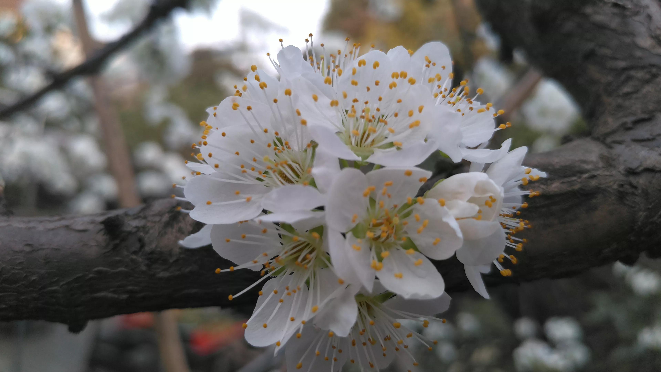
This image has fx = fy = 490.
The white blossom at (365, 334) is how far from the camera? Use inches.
~2.5 in

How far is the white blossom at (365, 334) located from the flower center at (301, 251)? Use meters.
~0.014 m

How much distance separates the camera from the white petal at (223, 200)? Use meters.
~0.061 m

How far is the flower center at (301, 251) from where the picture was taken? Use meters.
~0.060 m

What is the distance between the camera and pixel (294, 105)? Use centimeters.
~5.8 cm

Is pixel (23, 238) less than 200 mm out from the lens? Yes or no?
Yes

